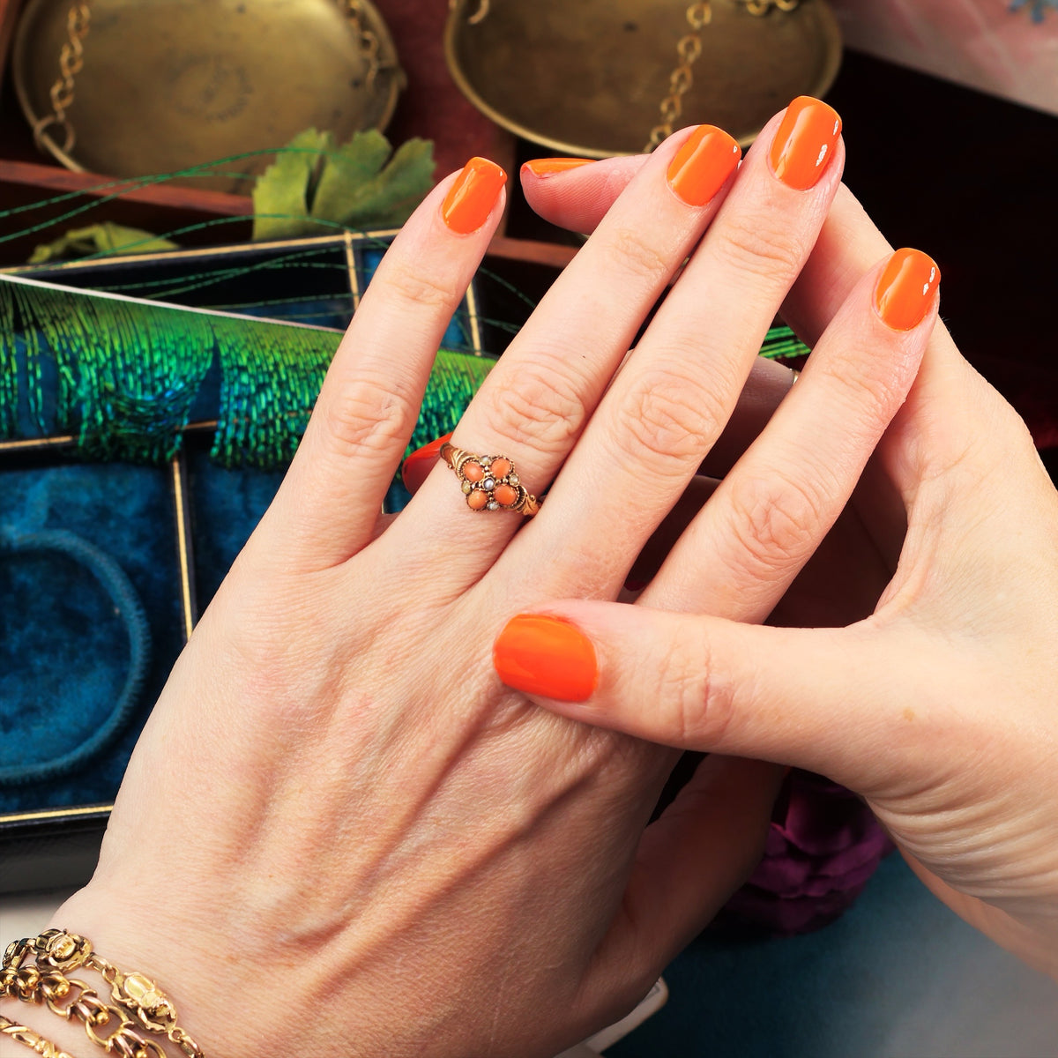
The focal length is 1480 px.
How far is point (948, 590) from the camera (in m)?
0.209
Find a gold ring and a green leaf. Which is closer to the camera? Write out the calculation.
Gold ring: pixel (488, 481), depth: about 22.0 cm
Green leaf: pixel (340, 184), depth: about 31.4 cm
Depths: 22.0 < 31.4
Closer: gold ring
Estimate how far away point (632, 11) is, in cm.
38.7
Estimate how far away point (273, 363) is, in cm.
28.7
